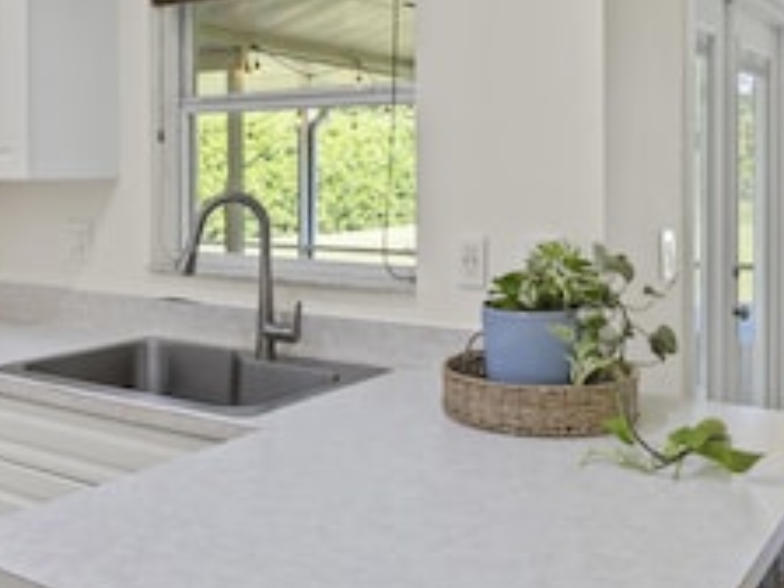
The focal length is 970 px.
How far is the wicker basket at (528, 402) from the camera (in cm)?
160.5
